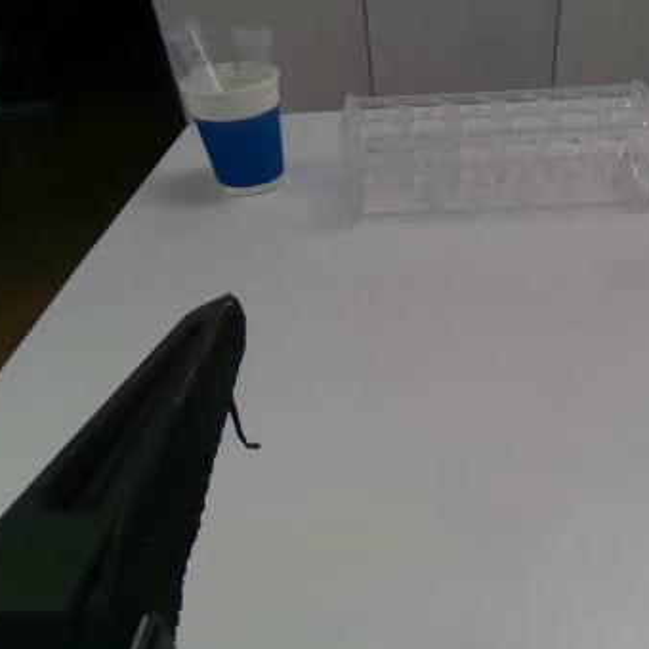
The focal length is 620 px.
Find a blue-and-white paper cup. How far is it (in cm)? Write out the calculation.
Location: (235, 111)
Edge pixels: (227, 63), (236, 194)
Size in pixels = sqrt((236 - 227)**2 + (194 - 63)**2) = 131 px
Physical size ~ 10.7 cm
Distance = focal length * physical size / size in pixels = 620 * 10.7 / 131 = 50.6 cm
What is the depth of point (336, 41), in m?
1.27
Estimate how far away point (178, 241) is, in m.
0.48
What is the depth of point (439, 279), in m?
0.42
